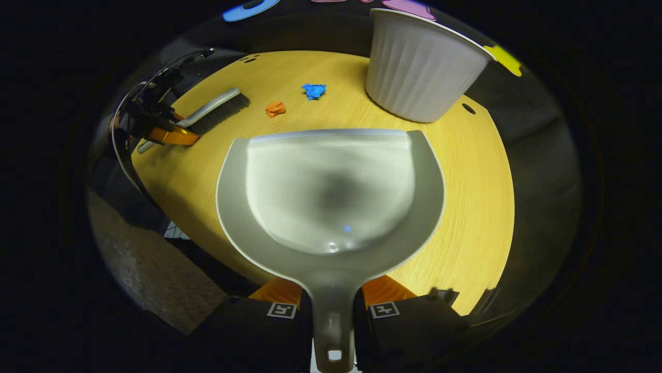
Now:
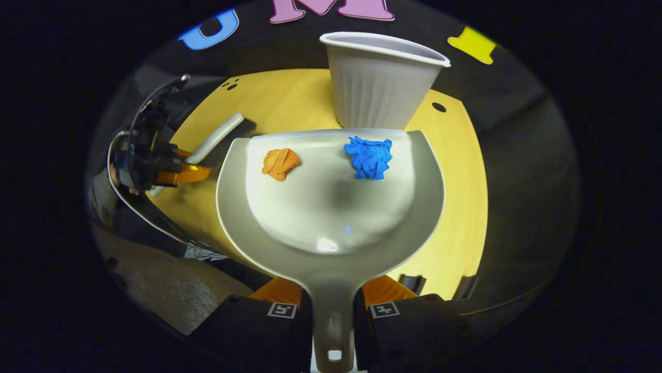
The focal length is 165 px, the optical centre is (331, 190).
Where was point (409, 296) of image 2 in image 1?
on the gripper
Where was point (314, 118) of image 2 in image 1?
[341, 90]
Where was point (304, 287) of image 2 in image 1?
on the gripper
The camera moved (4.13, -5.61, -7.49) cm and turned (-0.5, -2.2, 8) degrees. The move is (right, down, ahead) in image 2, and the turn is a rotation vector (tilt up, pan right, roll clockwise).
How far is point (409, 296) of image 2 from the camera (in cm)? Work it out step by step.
Match in image 1: it moves with the camera, so can't triangulate
Depth by eye ≈ 7.4 cm
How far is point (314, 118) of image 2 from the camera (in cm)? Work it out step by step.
Match in image 1: (341, 90)
Lens distortion: too large to triangulate
Depth by eye ≈ 38.2 cm
